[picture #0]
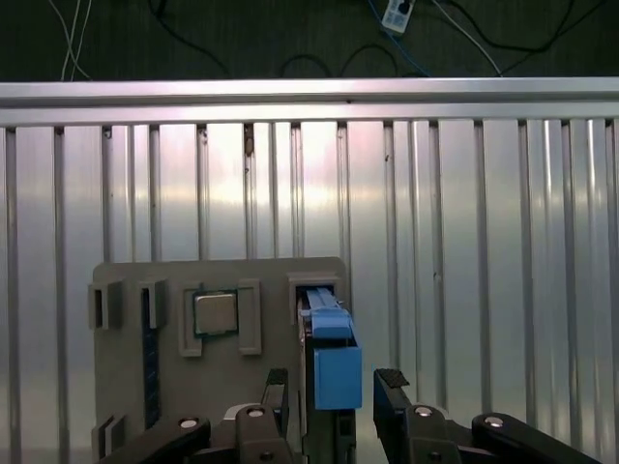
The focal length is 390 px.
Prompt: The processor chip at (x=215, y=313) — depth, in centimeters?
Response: approx. 30.5cm

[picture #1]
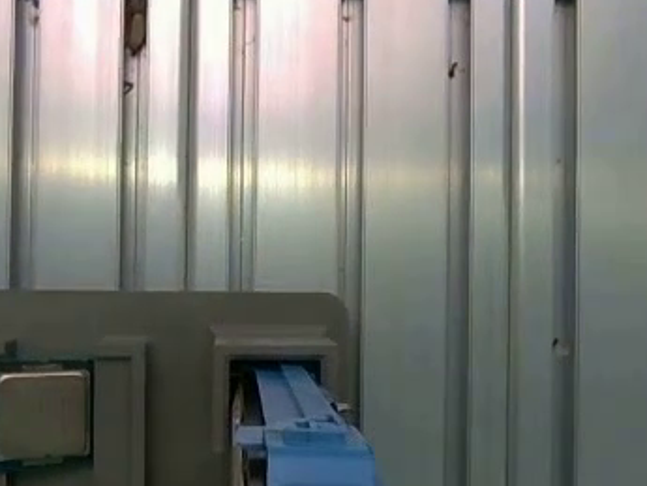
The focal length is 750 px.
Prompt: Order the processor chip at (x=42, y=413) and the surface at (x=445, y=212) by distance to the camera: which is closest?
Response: the processor chip at (x=42, y=413)

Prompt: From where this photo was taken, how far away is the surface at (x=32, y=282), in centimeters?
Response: approx. 26.1cm

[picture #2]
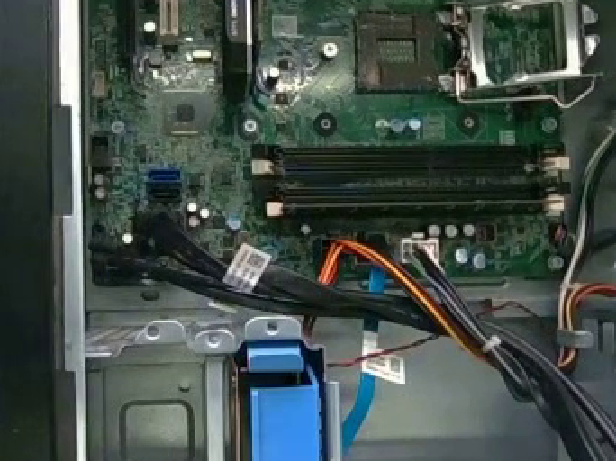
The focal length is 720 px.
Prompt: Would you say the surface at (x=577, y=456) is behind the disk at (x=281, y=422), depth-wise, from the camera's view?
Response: yes

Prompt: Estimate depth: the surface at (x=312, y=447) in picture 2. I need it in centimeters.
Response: approx. 21.7cm

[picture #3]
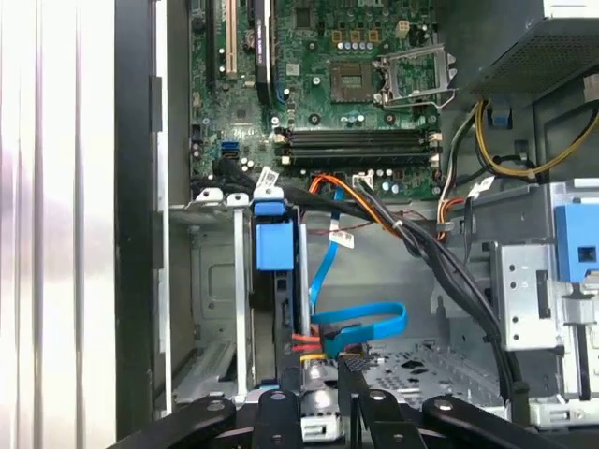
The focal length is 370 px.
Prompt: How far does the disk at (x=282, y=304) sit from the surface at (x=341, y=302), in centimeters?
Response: approx. 16.5cm

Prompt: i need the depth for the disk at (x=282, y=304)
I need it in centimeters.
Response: approx. 22.0cm

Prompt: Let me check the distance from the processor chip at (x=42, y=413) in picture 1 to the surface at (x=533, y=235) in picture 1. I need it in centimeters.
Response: approx. 18.7cm

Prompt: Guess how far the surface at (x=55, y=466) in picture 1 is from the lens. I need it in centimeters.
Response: approx. 25.1cm

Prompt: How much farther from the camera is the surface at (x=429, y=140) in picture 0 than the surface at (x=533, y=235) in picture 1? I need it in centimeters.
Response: 5.1cm

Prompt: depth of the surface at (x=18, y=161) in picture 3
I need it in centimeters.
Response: approx. 36.7cm

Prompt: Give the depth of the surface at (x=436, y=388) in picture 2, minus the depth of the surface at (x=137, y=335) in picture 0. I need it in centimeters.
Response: 7.5cm

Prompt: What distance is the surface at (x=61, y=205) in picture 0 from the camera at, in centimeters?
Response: approx. 32.3cm

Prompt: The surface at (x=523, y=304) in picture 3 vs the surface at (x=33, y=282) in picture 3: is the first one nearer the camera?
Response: yes

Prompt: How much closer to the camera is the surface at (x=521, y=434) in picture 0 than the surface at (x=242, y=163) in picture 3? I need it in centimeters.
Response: 24.7cm

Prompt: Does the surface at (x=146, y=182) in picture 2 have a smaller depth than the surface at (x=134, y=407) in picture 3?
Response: no

